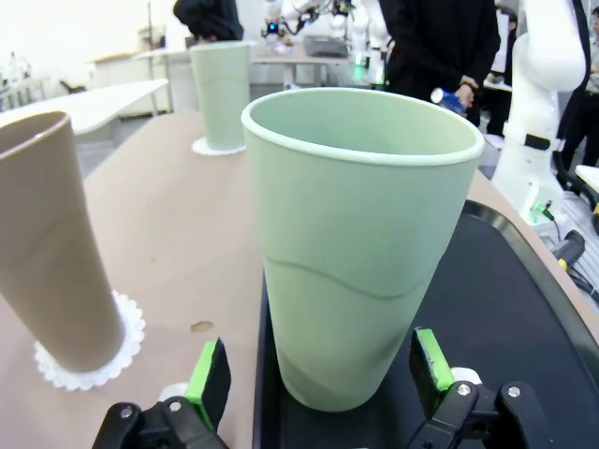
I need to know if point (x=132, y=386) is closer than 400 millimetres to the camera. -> Yes.
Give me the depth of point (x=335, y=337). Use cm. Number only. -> 13
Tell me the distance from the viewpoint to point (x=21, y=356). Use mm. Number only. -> 190
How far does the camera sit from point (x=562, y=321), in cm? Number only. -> 22
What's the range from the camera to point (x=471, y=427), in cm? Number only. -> 8
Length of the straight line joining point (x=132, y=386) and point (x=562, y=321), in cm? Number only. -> 34
